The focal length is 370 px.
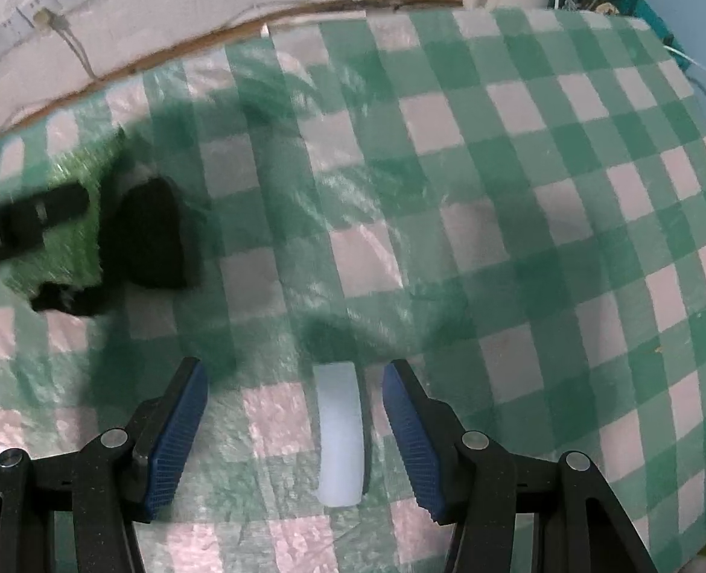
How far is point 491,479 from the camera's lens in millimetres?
68

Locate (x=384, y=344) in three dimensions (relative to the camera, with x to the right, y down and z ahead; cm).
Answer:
(1.6, 2.8, 18.0)

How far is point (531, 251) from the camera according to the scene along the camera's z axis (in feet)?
0.609

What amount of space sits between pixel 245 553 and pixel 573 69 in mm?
359

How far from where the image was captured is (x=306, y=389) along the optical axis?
0.175m

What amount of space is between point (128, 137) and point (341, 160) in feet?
0.450

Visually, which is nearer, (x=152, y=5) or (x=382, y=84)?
(x=382, y=84)

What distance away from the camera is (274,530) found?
15.7 centimetres

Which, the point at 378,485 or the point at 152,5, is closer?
the point at 378,485

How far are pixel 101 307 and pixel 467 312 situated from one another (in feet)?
0.657

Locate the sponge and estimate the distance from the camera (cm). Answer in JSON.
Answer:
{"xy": [69, 239], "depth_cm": 13.7}

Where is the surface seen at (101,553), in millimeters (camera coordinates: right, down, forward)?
(-39, 46, 40)

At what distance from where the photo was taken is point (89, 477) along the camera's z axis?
0.055 meters

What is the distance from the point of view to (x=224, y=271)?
18.7 cm

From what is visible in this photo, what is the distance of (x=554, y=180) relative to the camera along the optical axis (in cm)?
19.1

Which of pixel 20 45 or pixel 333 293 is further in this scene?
pixel 20 45

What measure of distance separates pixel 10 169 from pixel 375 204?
0.894ft

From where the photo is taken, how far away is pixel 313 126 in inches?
7.67
